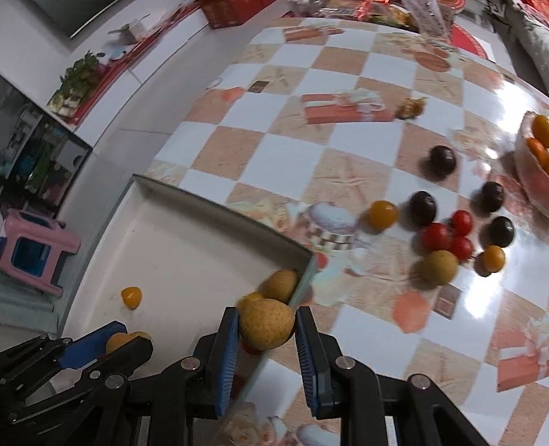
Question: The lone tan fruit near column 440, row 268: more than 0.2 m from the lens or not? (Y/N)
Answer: N

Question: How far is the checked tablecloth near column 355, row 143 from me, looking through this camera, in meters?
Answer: 0.229

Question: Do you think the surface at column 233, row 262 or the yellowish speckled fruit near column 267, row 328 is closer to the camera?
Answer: yellowish speckled fruit near column 267, row 328

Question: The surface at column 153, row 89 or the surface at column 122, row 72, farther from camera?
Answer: surface at column 153, row 89

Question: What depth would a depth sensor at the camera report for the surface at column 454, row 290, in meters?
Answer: 0.157

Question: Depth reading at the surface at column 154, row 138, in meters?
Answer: 1.216

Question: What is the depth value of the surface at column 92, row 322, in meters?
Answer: 0.224

